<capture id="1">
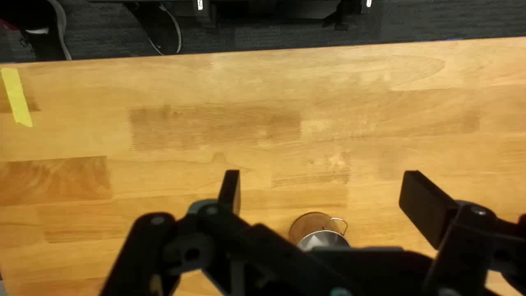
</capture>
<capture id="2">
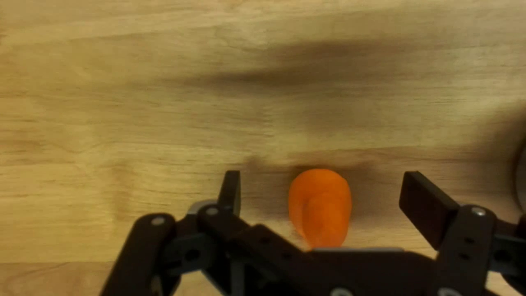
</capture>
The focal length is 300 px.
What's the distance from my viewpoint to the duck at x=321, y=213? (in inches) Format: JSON {"estimate_in": 5.9}
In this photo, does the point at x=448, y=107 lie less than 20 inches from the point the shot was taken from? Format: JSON {"estimate": true}
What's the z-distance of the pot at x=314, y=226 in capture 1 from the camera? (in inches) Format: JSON {"estimate_in": 20.5}
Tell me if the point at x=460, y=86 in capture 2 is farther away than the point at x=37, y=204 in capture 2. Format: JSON {"estimate": false}
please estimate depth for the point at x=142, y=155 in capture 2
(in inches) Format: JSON {"estimate_in": 7.7}
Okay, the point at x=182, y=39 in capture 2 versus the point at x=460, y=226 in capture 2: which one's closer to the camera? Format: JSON {"estimate": "point at x=460, y=226 in capture 2"}
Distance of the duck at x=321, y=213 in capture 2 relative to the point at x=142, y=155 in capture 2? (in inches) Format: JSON {"estimate_in": 4.7}
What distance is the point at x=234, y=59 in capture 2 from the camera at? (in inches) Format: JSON {"estimate_in": 6.8}
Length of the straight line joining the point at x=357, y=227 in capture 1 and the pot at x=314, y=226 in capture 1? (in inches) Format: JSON {"estimate_in": 3.3}
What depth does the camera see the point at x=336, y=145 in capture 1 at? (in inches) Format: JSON {"estimate_in": 19.5}
